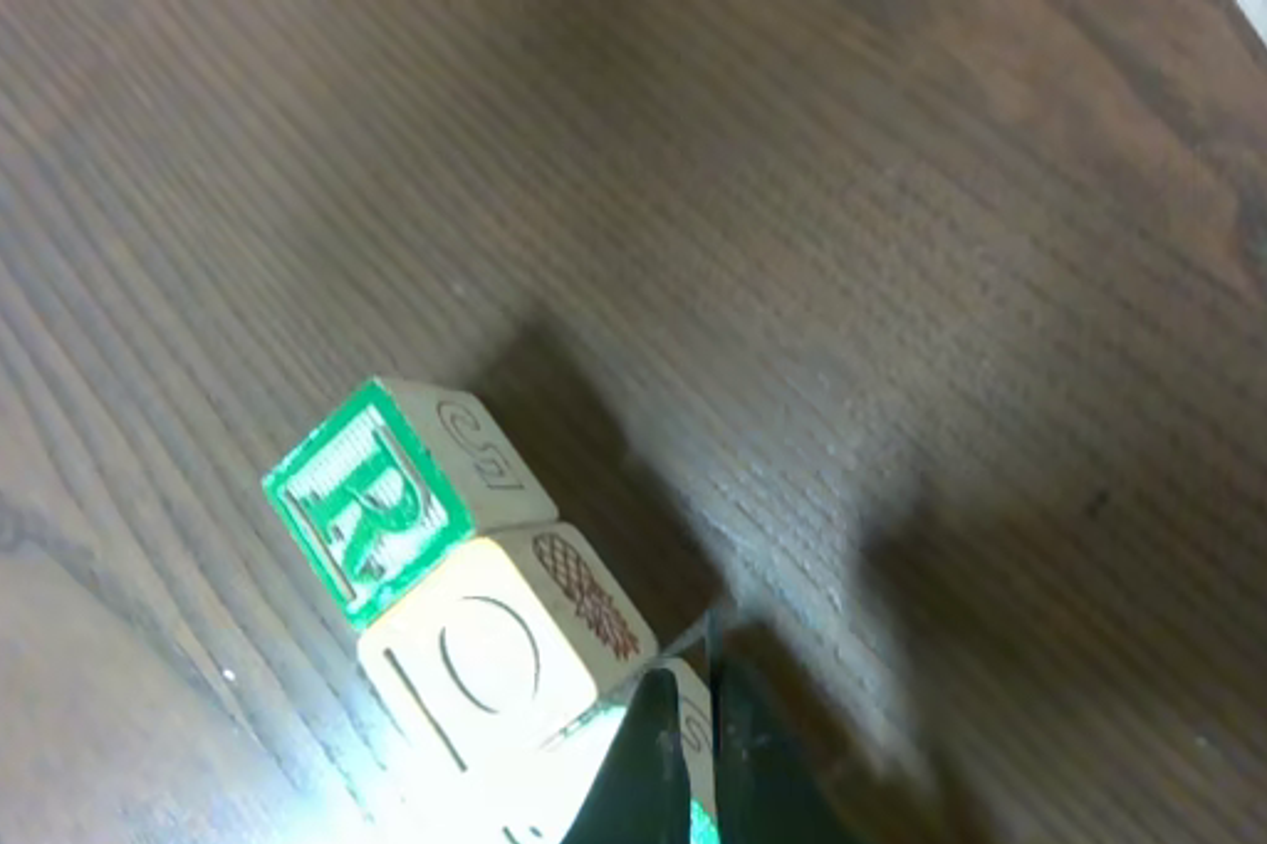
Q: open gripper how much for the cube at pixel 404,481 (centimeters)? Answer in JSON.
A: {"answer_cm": 3.8}
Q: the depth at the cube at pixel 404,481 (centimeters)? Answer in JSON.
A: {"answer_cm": 12.1}
